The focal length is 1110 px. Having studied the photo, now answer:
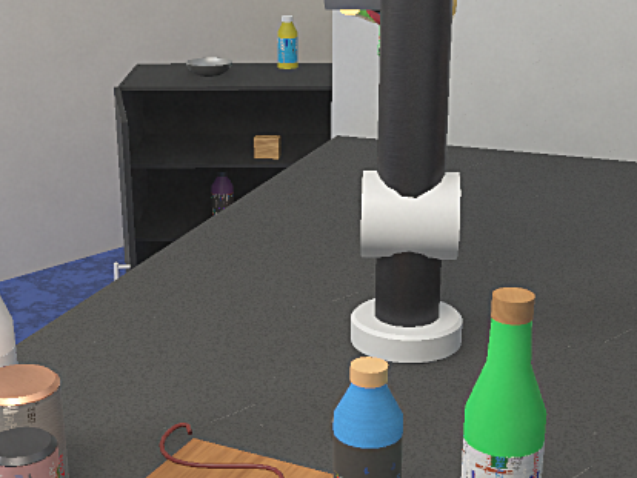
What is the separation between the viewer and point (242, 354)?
4.083 feet

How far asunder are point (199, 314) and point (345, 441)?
510mm

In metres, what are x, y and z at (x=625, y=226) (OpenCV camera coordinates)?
(0.462, -0.018, 1.679)

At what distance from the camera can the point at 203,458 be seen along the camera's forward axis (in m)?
1.02

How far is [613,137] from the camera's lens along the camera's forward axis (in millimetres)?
2036

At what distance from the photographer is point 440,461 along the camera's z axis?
1023 mm

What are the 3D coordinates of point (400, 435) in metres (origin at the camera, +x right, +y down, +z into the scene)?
(0.066, 0.158, 0.887)

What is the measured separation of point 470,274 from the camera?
1486mm

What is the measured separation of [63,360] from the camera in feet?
4.03

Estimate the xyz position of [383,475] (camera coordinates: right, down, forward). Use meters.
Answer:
(0.052, 0.190, 0.882)

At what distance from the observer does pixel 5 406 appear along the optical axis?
0.90m

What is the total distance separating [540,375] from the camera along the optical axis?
1.20 m

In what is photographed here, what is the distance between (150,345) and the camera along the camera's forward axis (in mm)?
1268
